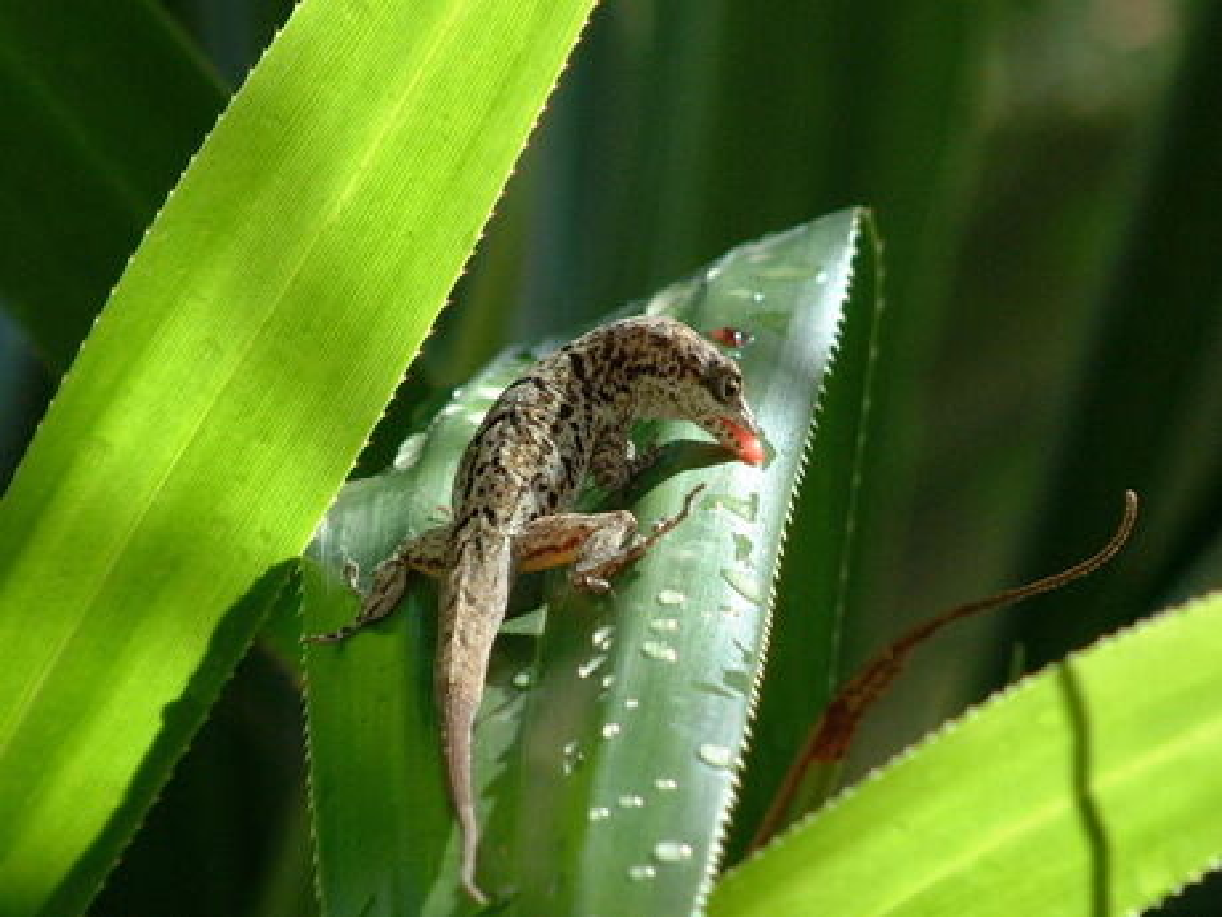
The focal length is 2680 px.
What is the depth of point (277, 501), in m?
0.19
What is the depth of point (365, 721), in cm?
19.0
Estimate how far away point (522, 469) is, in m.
0.23
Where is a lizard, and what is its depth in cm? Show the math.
Location: (540, 503)
Endpoints: (466, 886), (678, 322)
Span in the image = √((678 - 466)² + (886 - 322)²) = 603 px
Physical span ≈ 5.2 cm
Depth = focal length × physical span / span in the image = 2680 × 5.2 / 603 = 23.1 cm
